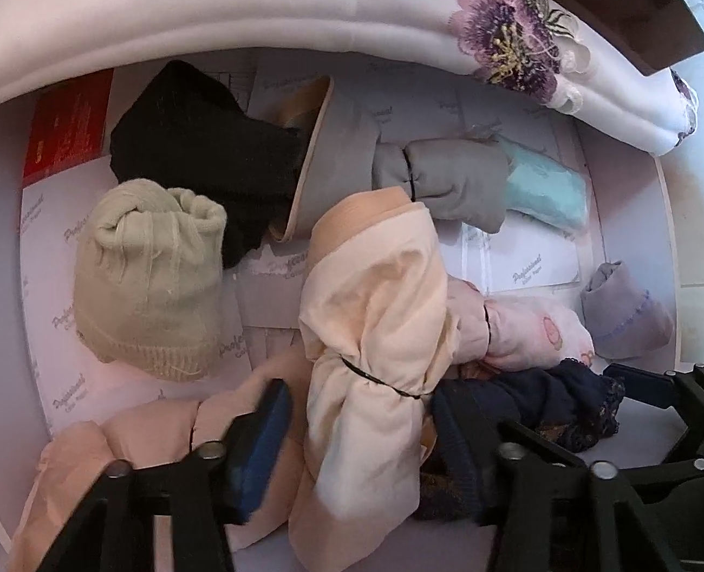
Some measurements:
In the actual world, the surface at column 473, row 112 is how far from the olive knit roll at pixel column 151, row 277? 251 millimeters
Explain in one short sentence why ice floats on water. Ice floats because it is less dense than liquid water.
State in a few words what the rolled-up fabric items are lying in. A paper-lined drawer or box
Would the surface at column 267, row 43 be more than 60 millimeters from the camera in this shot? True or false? true
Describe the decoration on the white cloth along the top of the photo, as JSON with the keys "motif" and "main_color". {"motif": "flower", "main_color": "purple"}
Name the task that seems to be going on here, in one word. Organizing
